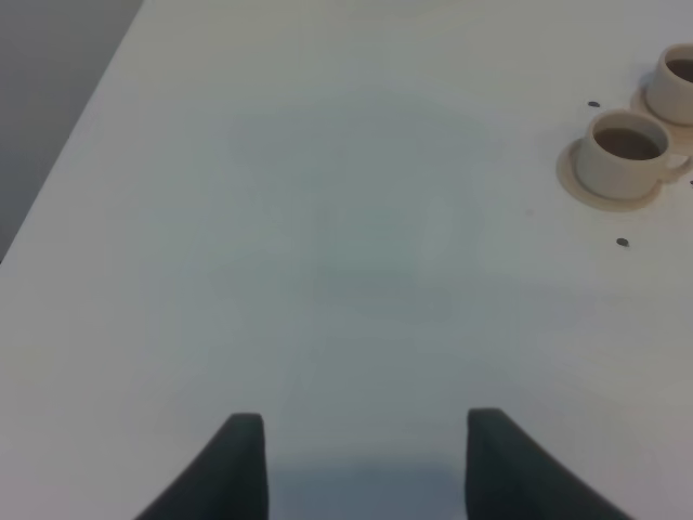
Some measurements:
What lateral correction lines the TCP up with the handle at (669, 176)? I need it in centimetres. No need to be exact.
That's 18 cm to the right.
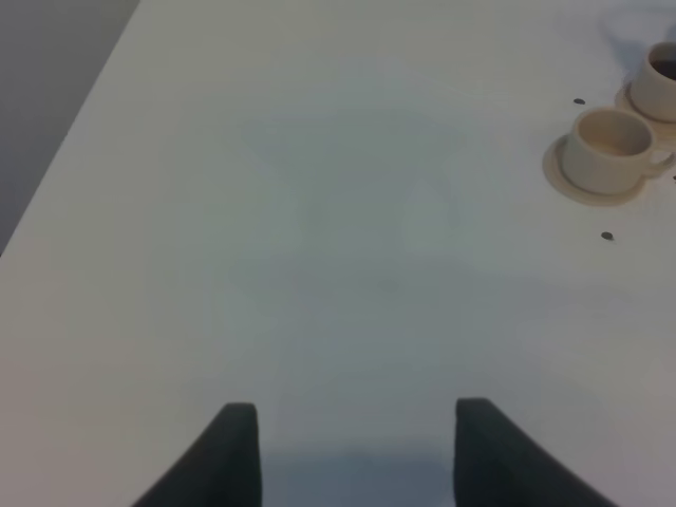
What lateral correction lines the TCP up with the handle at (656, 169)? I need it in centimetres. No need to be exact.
That's 19 cm to the right.
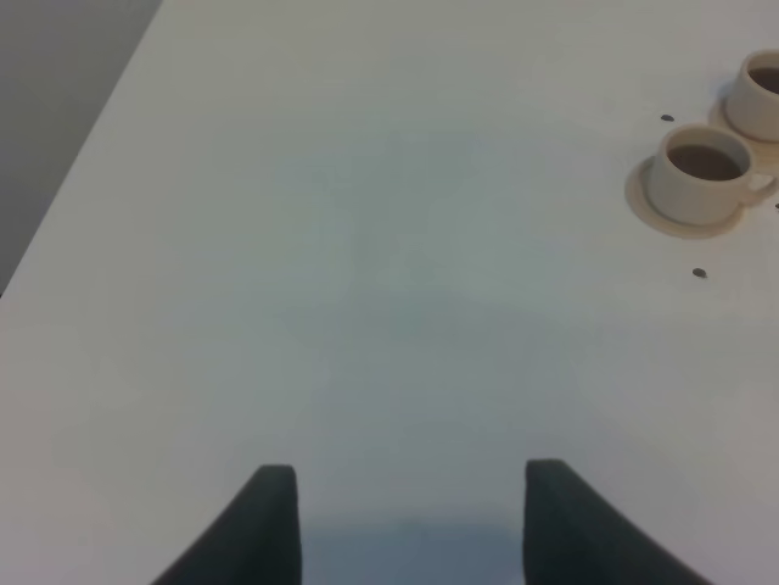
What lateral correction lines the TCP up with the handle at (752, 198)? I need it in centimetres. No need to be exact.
That's 18 cm to the right.
